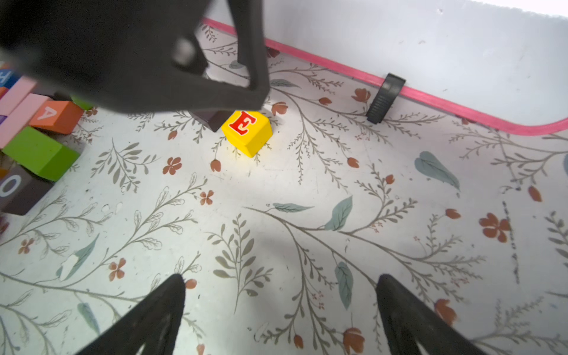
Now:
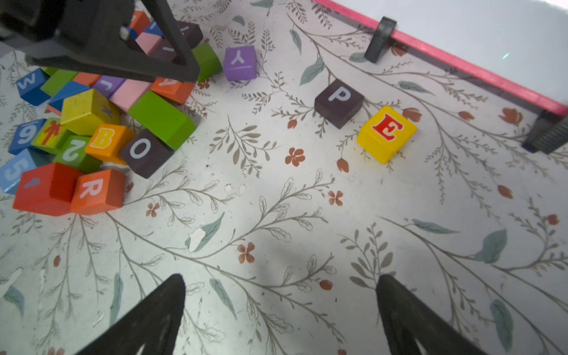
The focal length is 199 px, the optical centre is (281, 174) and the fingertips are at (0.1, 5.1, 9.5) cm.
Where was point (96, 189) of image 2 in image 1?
out of view
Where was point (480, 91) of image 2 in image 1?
[338, 77]
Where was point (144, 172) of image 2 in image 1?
[17, 209]
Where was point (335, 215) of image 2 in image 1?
[204, 214]
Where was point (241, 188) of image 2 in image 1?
[118, 206]
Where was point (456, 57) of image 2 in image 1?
[309, 53]
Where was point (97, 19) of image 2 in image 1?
out of view
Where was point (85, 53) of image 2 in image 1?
out of view
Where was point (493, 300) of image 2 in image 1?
[338, 263]
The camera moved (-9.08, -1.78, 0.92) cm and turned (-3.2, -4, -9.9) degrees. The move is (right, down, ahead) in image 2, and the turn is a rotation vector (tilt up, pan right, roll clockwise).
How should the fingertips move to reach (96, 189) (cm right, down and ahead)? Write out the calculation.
In image 1: out of view, so can't triangulate
Depth by eye ≈ 16.1 cm
Right of the camera = (x - centre x) · depth / focal length = (96 - 281) · 16.1 / 199 = -15.0 cm
Down from the camera = (y - centre y) · depth / focal length = (189 - 174) · 16.1 / 199 = 1.2 cm
From the fingertips = (right, down, depth) - fingertips = (-15.0, 1.2, 16.1) - (0.1, 5.1, 9.5) = (-15.1, -3.9, 6.6) cm
Between the fingers? no
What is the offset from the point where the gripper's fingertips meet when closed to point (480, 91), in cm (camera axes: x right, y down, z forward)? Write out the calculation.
In image 1: (338, 77)
Lens distortion: small
With the camera's turn undone = (338, 77) rotated by (3.2, 4, 9.9) degrees = (373, 73)
Disparity in x = 373 - 480 = -107 px
Pixels from centre = 373 - 281 = 92 px
Depth = (focal length · move right - pixels from centre · move ahead) / disparity = (199 · (-9.08) - 92 · 0.92) / (-107) = (-1806.92 - 84.64) / (-107) = -1891.56 / (-107) = 17.7 cm
Right of the camera ≈ 17.8 cm
Down from the camera ≈ -6.9 cm
From the fingertips = (right, down, depth) - fingertips = (17.8, -6.9, 17.7) - (0.1, 5.1, 9.5) = (17.7, -12.0, 8.2) cm
Between the fingers? no
